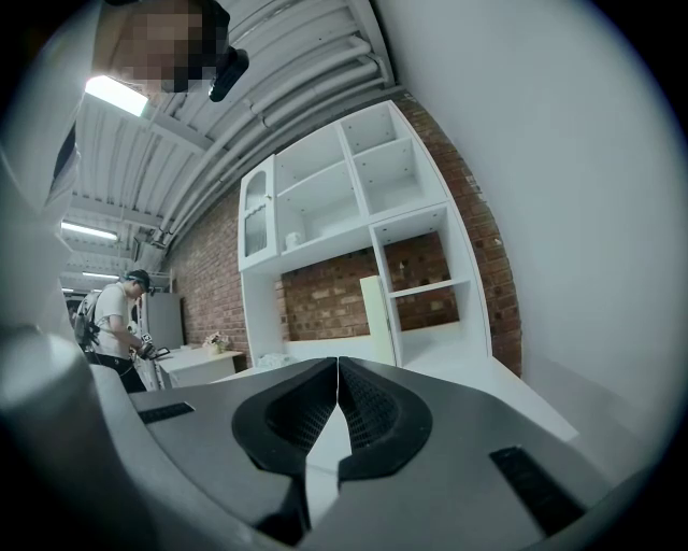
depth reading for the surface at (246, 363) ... 43.9 in.
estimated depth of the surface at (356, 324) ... 32.7 in.
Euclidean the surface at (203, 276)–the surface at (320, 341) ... 64.0 in.
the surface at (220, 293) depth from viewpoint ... 51.6 in.
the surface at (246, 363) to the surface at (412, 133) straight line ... 69.6 in.
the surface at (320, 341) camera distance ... 32.6 in.
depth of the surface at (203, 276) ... 58.6 in.
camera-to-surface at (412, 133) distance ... 19.5 in.
